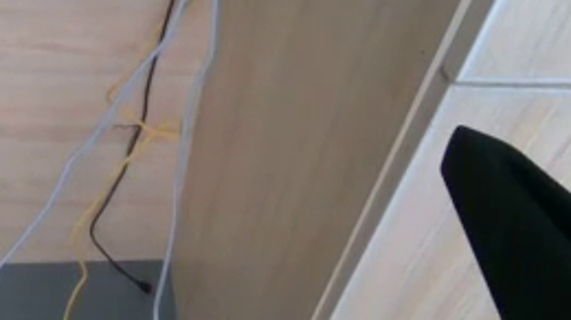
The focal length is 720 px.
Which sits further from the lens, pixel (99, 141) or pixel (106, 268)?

Pixel (106, 268)

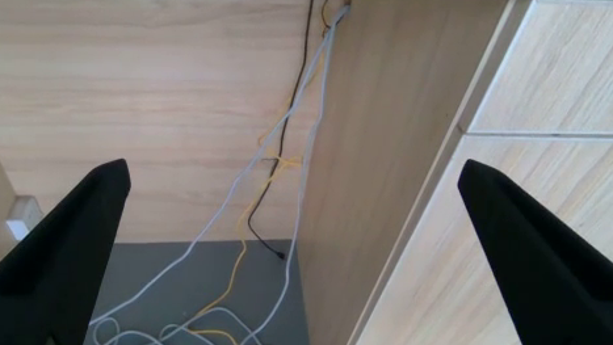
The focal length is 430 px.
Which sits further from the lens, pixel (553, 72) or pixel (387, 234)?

Pixel (387, 234)

